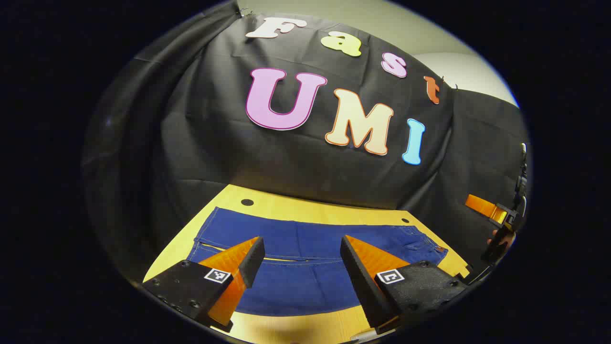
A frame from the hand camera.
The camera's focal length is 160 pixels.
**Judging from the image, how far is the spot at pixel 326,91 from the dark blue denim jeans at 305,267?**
65.2cm.

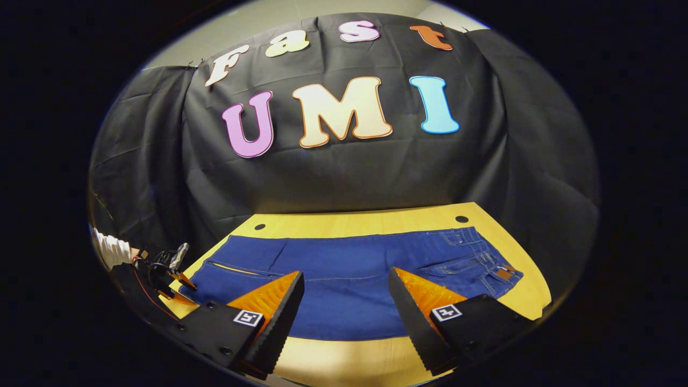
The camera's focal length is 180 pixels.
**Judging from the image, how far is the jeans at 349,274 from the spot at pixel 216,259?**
48.4cm.

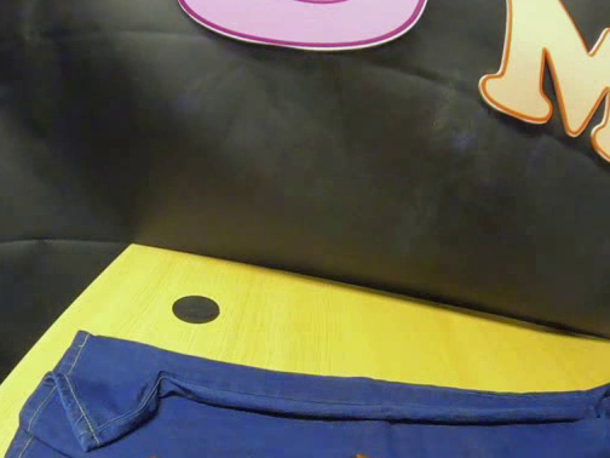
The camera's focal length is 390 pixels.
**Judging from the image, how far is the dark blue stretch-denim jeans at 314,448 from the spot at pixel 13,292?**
55.2cm.

